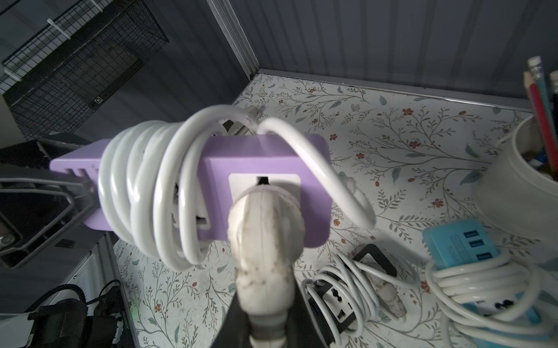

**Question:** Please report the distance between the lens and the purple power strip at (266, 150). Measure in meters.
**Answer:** 0.09 m

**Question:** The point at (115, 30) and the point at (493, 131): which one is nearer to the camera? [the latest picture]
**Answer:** The point at (493, 131)

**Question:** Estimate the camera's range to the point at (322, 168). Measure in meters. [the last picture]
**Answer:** 0.07 m

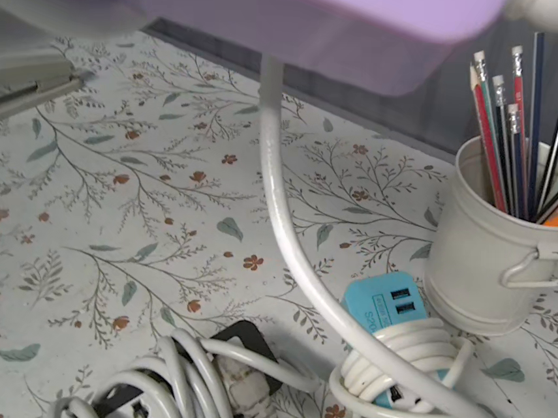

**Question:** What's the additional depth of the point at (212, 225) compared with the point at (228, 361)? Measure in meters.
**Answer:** 0.17 m

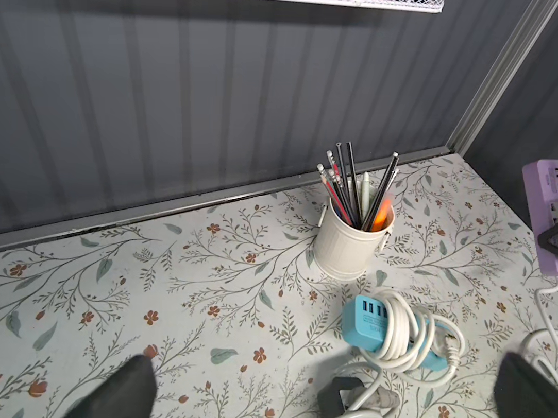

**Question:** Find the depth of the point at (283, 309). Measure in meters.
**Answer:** 0.50 m

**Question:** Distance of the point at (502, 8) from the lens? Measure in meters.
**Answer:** 0.56 m

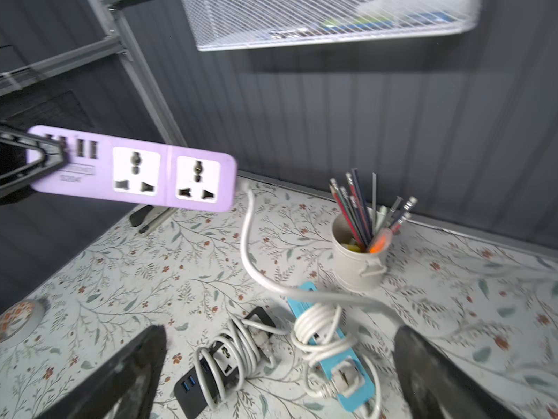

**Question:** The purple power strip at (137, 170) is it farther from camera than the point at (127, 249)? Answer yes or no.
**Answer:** No

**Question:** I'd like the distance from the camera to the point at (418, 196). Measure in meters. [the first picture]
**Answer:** 0.31 m

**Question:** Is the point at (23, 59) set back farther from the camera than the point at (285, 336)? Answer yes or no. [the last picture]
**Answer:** Yes

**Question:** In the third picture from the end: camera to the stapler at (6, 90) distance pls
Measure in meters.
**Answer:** 0.55 m

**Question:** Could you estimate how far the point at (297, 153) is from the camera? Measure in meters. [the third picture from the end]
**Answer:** 0.49 m

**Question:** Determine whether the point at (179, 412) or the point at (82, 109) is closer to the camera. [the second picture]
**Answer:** The point at (179, 412)

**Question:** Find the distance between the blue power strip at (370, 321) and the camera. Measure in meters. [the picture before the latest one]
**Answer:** 0.43 m

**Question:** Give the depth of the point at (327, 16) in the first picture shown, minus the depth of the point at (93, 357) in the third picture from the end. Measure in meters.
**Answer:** 0.11 m

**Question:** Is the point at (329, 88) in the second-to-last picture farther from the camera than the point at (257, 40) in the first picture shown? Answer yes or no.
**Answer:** No

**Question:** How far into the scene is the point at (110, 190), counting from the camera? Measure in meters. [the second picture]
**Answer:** 0.46 m

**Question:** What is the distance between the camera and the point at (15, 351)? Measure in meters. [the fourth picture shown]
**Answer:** 0.49 m

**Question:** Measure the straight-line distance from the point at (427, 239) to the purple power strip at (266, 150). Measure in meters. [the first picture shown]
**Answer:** 0.26 m

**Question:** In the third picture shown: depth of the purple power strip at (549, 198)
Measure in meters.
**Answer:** 0.45 m

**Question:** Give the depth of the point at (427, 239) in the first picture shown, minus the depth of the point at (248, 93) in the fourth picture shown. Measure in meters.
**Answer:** -0.33 m

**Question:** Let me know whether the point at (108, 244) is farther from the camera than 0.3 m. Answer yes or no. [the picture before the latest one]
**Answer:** Yes

